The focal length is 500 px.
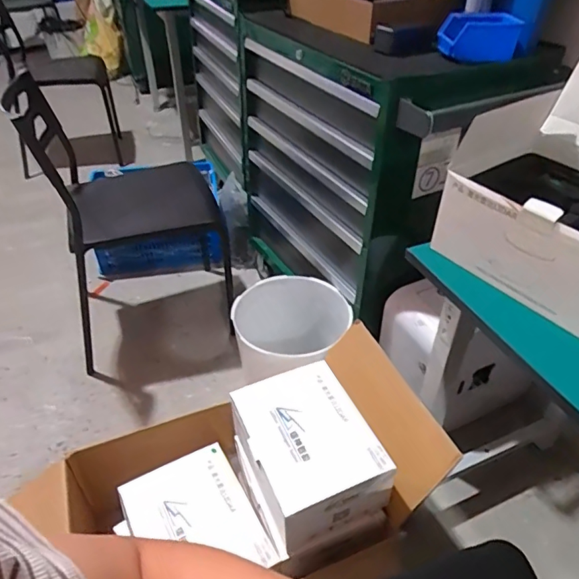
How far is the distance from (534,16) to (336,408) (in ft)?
2.758

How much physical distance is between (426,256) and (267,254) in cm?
109.6

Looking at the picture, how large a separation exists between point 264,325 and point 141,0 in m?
1.243

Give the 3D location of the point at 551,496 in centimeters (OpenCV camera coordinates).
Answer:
(63.4, 50.1, 120.0)

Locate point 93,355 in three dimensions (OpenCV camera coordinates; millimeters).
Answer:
(-600, 201, 1515)

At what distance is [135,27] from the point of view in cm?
204.6

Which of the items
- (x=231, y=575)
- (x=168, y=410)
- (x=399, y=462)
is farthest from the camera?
(x=168, y=410)

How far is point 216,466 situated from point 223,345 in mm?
598

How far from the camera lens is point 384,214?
3.446ft

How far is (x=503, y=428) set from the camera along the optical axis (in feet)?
4.194

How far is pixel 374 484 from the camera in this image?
2.706 ft

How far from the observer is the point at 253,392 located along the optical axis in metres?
0.945

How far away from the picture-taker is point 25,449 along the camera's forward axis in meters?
1.321

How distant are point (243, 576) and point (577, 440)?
1.199 metres

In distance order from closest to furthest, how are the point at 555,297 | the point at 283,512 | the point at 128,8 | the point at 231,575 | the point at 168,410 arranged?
the point at 231,575 < the point at 555,297 < the point at 283,512 < the point at 168,410 < the point at 128,8

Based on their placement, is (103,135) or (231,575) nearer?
(231,575)

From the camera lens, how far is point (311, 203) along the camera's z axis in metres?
1.594

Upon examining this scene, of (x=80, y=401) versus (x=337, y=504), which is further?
(x=80, y=401)

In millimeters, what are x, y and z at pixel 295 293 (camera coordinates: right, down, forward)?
(17, 11, 1295)

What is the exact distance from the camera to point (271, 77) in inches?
51.23

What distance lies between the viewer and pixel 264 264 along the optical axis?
179.1 centimetres

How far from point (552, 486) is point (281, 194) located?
1.077 meters

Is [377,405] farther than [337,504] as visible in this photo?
Yes
